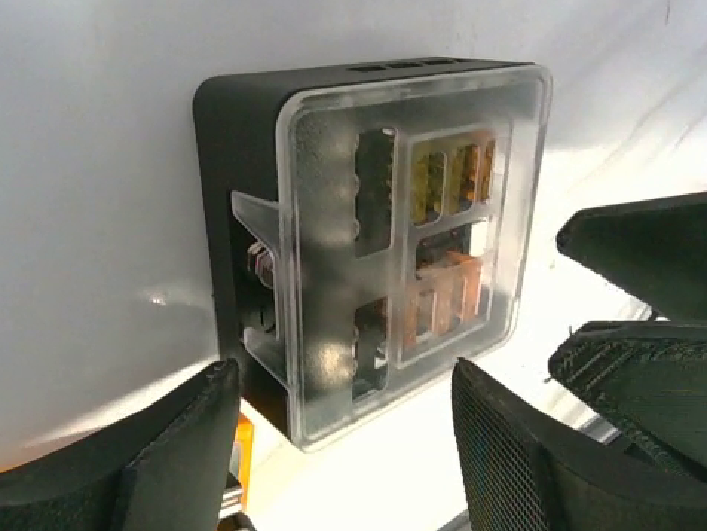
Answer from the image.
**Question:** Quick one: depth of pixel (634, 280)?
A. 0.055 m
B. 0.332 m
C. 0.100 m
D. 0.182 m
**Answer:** D

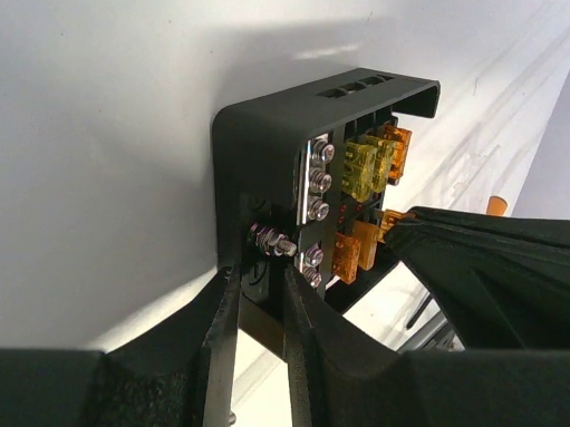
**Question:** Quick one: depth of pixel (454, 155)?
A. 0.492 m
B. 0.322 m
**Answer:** B

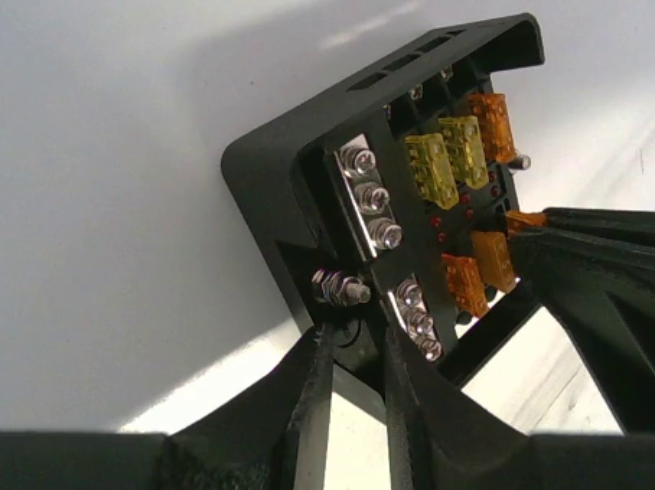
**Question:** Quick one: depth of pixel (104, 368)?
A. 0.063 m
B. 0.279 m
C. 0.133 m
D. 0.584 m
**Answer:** C

